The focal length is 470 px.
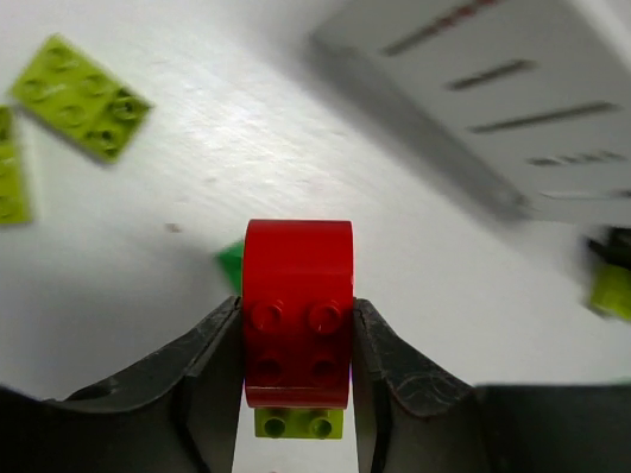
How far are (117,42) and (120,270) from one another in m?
0.107

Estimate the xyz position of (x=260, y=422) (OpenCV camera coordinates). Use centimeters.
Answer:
(-1.9, 6.3, 15.6)

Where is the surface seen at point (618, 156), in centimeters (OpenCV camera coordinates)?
(13.0, -3.4, 20.0)

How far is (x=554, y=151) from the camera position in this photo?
0.730ft

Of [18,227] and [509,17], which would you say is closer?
[509,17]

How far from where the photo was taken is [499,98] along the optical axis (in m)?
0.208

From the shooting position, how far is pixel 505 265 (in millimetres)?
310

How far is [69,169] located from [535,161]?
0.747ft

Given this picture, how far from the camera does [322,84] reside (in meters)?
0.255

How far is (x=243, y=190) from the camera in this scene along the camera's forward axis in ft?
0.802

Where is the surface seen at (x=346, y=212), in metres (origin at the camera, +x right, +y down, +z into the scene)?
(0.017, -0.014, 0.266)

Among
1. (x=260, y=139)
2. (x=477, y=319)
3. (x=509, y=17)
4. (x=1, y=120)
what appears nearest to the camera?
(x=509, y=17)

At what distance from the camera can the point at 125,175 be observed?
0.224m

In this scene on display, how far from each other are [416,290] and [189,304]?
0.445ft

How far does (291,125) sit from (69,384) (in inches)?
6.74

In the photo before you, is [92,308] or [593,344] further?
[593,344]

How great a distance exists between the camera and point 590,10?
148 mm

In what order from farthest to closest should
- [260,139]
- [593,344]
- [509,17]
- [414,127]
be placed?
[593,344] > [414,127] > [260,139] > [509,17]

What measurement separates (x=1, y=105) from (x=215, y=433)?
168 millimetres

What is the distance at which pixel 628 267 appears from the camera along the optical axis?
328 mm

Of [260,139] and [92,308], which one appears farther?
[260,139]

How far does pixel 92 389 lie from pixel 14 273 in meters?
0.167

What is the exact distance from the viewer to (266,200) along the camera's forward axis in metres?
0.249
